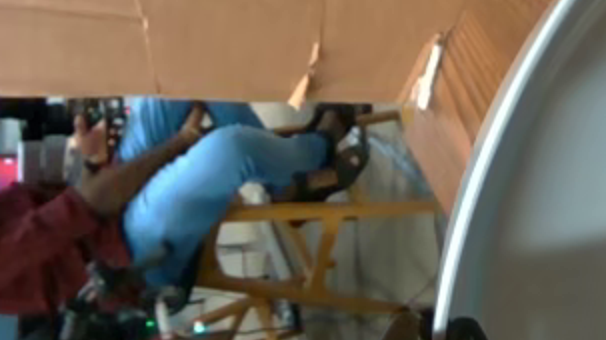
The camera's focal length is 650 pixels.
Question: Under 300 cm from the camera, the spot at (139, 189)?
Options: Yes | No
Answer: Yes

